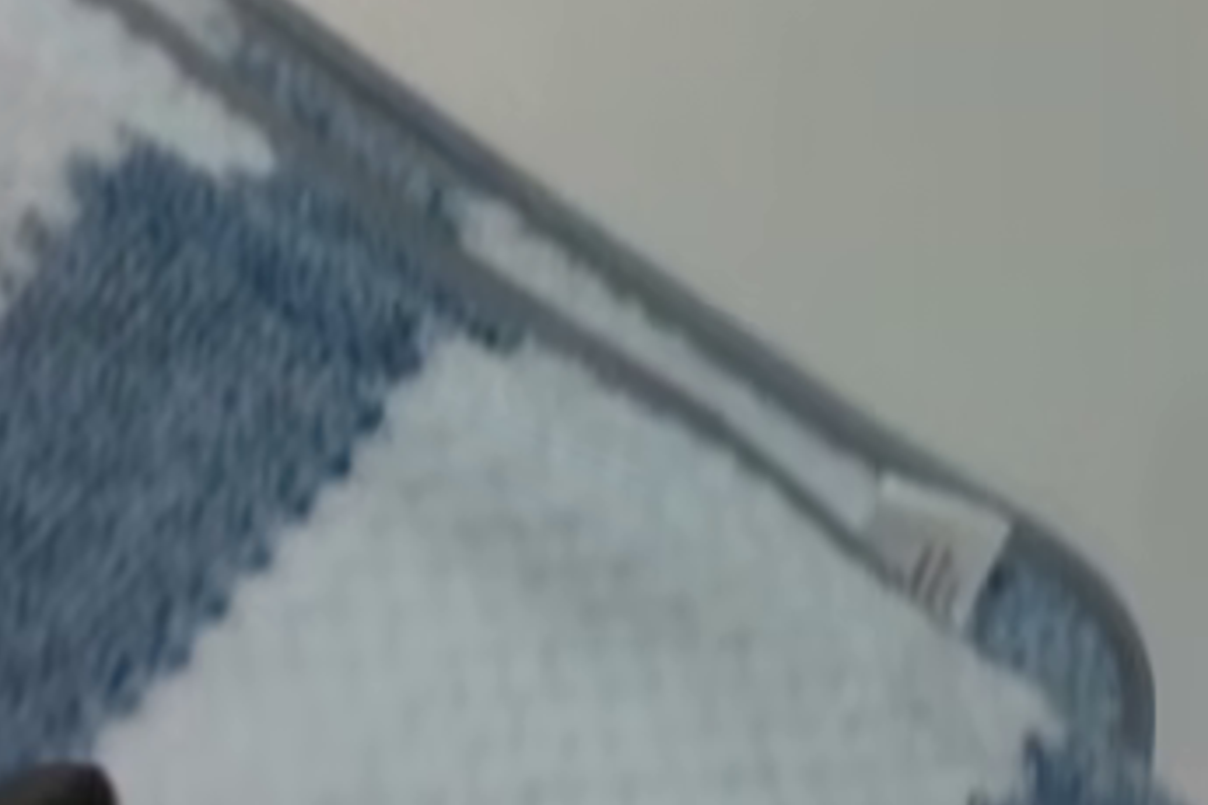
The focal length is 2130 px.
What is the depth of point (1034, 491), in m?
0.338
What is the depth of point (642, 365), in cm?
31.4
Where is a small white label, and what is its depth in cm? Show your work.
Location: (940, 540)
Edges: (871, 521), (988, 577)
Apparent size = √((988 - 871)² + (577 - 521)²) = 130 px
Physical size ≈ 2.0 cm
Depth = focal length · physical size / apparent size = 2130 · 2.0 / 130 = 32.8 cm
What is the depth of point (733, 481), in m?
0.303
